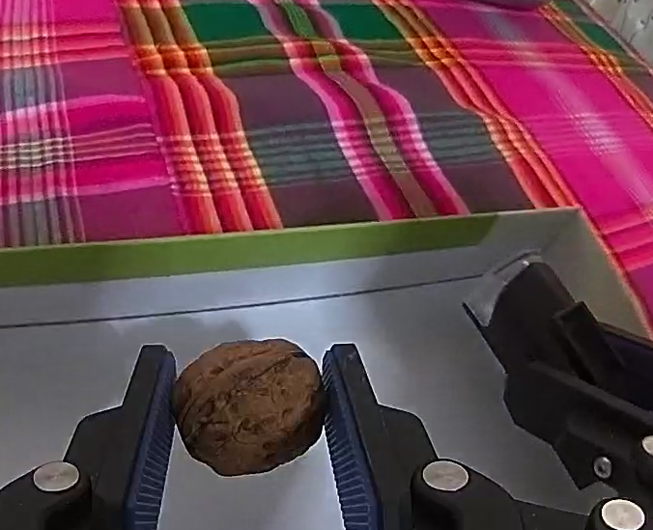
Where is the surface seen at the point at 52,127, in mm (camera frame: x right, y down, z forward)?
(-98, -49, 193)

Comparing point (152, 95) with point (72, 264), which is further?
point (152, 95)

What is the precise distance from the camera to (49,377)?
5.64 inches

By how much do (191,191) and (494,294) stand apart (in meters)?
0.103

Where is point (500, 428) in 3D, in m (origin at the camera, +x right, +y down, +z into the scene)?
(0.054, 0.050, 0.173)

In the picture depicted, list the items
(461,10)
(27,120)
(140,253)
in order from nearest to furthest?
(140,253) < (27,120) < (461,10)

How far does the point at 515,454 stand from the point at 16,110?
207 mm

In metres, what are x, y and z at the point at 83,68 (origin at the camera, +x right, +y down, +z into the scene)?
(-0.097, -0.079, 0.217)

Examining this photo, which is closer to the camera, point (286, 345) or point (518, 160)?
point (286, 345)

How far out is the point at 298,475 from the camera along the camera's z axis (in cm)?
14.9

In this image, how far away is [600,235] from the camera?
0.241 metres

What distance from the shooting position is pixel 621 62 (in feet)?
1.185

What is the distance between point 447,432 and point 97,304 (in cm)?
10.5

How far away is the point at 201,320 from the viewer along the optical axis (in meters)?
0.167

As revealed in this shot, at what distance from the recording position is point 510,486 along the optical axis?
0.535 feet

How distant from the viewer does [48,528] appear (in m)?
0.067

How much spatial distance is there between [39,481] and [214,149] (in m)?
0.154

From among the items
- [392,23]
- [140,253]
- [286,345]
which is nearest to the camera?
[286,345]

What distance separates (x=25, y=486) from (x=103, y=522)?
1.3 centimetres

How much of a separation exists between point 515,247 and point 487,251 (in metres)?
0.013

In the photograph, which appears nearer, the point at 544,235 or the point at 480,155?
the point at 544,235

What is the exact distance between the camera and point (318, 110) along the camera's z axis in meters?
0.234

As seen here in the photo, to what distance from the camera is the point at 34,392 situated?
140 mm
